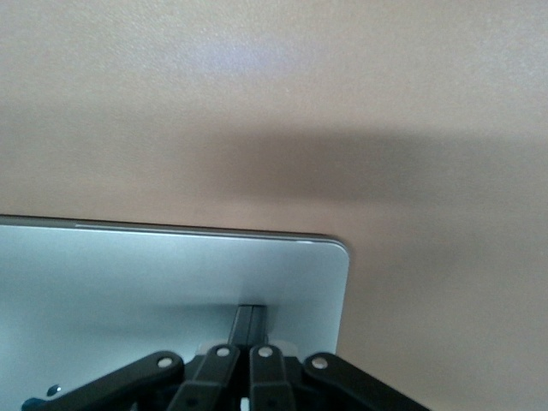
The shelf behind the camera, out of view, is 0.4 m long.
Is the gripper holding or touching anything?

It's at the silvery panel, but a firm grip isn't clear

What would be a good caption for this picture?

A black gripper in front of a flat silvery panel with a rounded corner, against a plain beige surface.

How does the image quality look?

Soft and a bit grainy, with dim, uneven light

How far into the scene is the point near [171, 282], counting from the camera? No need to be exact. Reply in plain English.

Relative to the camera, the point near [171, 282] sits at a depth of 6 in.

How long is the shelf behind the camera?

0.4 m

